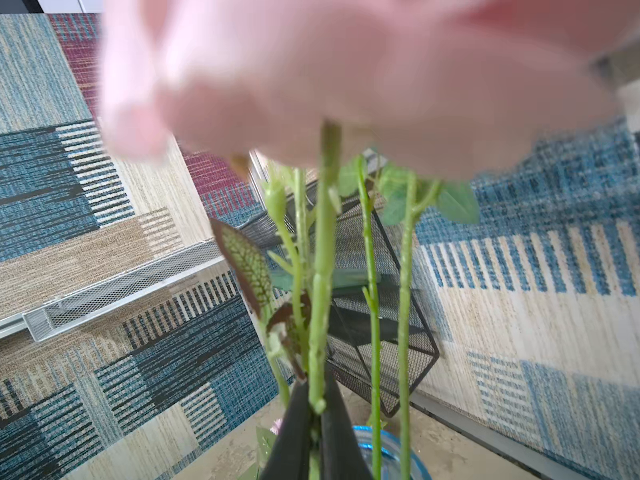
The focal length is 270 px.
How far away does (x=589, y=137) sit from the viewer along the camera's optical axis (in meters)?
0.211

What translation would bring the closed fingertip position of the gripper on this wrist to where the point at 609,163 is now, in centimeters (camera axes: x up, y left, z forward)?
(10.4, -22.1, 11.3)

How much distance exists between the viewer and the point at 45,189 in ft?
1.762

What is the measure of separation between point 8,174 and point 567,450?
3.200 ft

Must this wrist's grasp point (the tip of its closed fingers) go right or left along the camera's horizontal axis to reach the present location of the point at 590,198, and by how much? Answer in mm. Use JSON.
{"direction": "right", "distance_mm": 223}

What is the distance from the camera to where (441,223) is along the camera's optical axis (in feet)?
1.140

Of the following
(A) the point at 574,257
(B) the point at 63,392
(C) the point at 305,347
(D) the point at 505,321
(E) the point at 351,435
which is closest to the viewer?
(E) the point at 351,435

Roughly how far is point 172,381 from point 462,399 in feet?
1.952

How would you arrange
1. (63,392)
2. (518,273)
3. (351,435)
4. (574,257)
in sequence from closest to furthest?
1. (351,435)
2. (574,257)
3. (518,273)
4. (63,392)

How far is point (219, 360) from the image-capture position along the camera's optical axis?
0.662 m

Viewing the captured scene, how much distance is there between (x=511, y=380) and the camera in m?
0.346

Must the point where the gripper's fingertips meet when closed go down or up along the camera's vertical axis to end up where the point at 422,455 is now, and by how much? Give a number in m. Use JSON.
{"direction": "down", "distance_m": 0.232}

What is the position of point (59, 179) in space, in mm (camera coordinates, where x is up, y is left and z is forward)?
(116, 541, 548)

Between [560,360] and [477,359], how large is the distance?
103mm

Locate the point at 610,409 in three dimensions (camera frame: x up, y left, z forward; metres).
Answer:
(-0.153, -0.282, 0.268)

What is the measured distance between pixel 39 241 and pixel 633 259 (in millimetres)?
867

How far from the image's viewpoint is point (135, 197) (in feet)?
1.996

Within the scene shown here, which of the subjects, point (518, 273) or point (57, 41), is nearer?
point (518, 273)

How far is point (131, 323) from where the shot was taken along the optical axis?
1.926 ft

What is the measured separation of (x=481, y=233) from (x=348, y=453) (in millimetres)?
309

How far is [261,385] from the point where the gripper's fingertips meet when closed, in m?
0.696

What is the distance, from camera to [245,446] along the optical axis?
542 millimetres

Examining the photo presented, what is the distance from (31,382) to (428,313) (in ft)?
2.433

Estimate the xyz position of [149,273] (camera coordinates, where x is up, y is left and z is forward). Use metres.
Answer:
(-0.068, 0.368, 0.575)

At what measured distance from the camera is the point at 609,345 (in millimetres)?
251

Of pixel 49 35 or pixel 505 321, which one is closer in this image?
pixel 505 321

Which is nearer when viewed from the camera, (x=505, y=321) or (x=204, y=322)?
(x=505, y=321)
